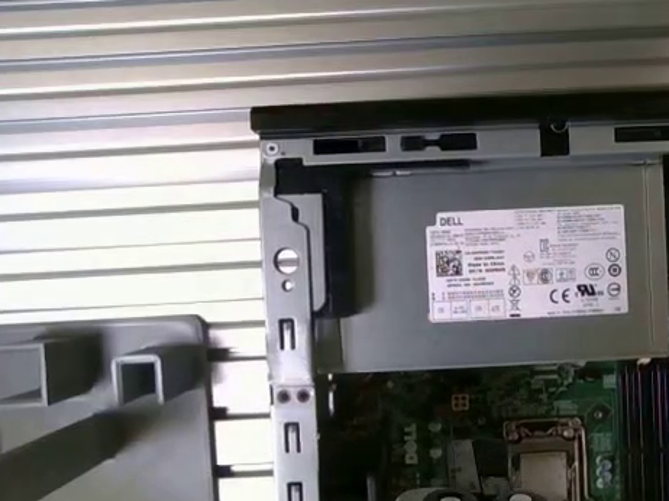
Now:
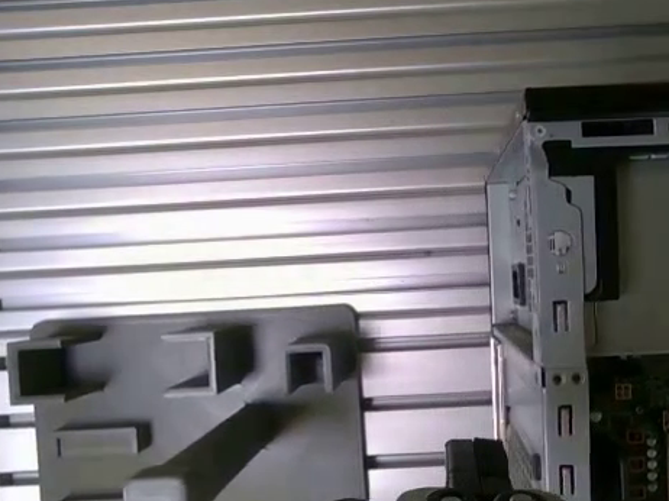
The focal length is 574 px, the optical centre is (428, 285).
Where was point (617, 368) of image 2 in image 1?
[457, 379]
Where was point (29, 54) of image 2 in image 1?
out of view
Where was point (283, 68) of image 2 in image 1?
[128, 79]
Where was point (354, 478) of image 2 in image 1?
[203, 488]
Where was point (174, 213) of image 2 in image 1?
[21, 223]
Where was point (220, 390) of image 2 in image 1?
[53, 401]
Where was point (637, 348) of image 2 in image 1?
[383, 365]
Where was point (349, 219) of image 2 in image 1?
[195, 229]
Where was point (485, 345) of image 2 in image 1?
hidden
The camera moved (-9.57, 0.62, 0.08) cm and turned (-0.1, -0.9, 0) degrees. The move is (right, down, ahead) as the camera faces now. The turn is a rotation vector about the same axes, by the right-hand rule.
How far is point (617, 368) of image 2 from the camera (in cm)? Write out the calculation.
In image 1: (457, 379)
Lens distortion: small
Without the rotation = (457, 379) rotated by (0.1, 0.9, 0) degrees = (466, 378)
Disparity in x = 466 - 617 = -151 px
Pixels from centre = 466 - 428 = 38 px
Depth = (focal length * move right - pixels from centre * move ahead) / disparity = (574 * (-9.57) - 38 * 0.08) / (-151) = (-5493.18 - 3.04) / (-151) = -5496.22 / (-151) = 36.4 cm
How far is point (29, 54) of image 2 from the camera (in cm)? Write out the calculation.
In image 1: out of view, so can't triangulate
Depth ≈ 37.8 cm
